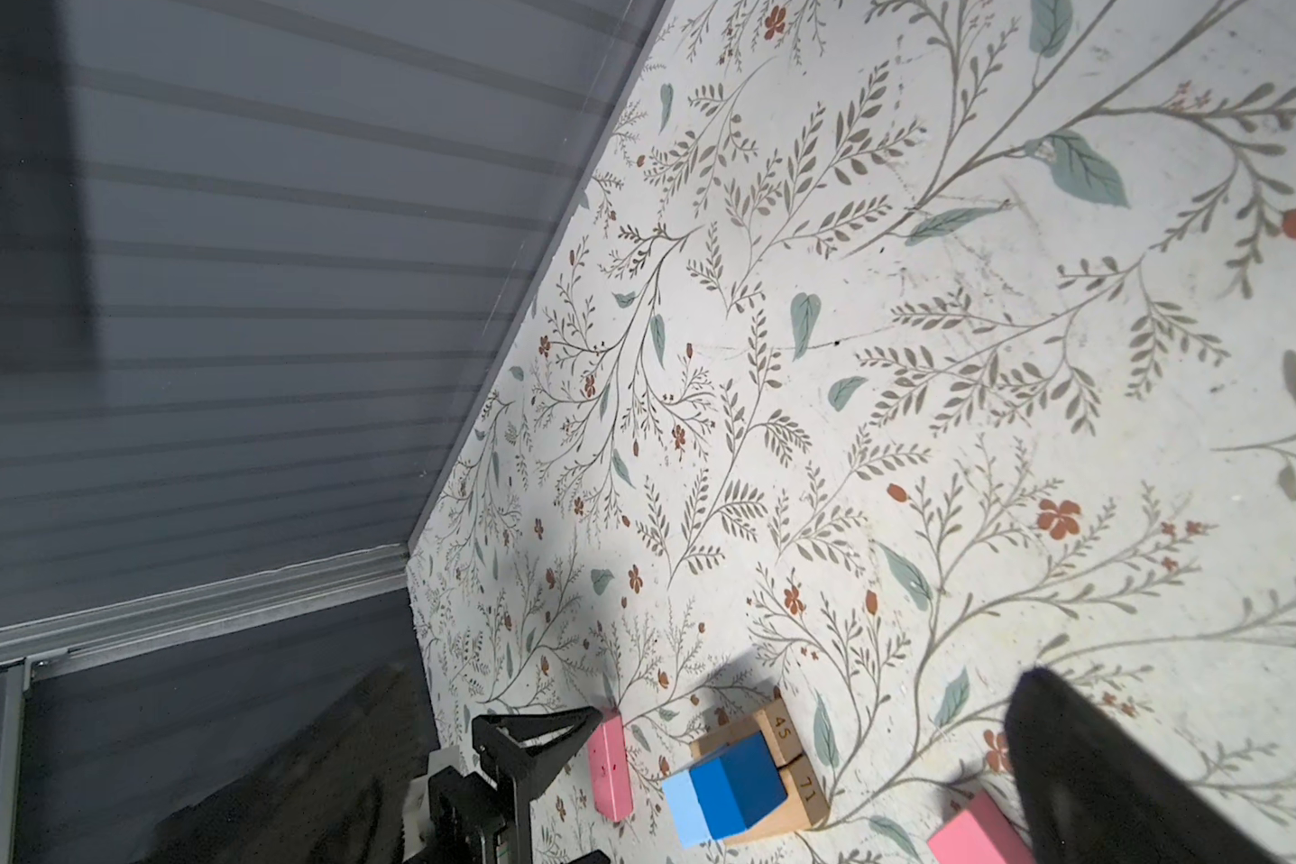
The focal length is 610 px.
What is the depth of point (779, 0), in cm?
30.6
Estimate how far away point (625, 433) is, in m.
0.419
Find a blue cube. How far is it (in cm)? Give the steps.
Location: (736, 778)
Endpoints: (699, 802), (777, 770)
Span in the image = sqrt((777 - 699)^2 + (802 - 770)^2) = 84 px
Physical span ≈ 4.0 cm
Depth = focal length * physical span / span in the image = 610 * 4.0 / 84 = 29.0 cm
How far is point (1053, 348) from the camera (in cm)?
21.6
